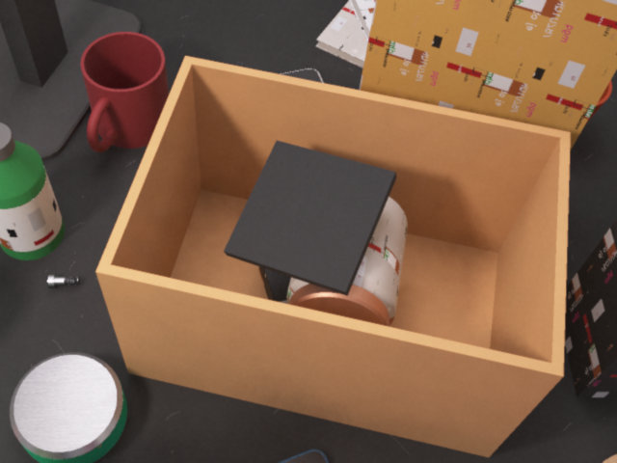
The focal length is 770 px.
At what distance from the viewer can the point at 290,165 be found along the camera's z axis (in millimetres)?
592

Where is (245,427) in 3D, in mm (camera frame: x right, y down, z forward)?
(-51, 158, 619)

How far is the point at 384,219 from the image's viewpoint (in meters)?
0.60

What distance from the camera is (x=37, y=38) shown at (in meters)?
0.74

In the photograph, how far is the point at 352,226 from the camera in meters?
0.56

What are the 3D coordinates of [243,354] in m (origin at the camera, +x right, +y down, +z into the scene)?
(-0.047, 0.088, 0.553)

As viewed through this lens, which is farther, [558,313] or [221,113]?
[221,113]

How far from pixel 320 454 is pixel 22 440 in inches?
8.87

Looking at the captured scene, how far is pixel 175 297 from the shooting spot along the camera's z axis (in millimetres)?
500

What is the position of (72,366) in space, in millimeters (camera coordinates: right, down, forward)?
(-184, 105, 599)

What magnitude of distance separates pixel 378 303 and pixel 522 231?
0.16m

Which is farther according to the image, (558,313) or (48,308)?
(48,308)

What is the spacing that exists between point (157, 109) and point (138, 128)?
0.03 m

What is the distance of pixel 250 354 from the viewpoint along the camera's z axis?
551 millimetres

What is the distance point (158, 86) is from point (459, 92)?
0.28 m

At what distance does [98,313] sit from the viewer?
2.175 ft

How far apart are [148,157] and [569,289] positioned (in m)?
0.38

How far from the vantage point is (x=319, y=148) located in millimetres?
649

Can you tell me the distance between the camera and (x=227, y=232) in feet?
2.34

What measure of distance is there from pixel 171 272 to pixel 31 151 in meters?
0.16
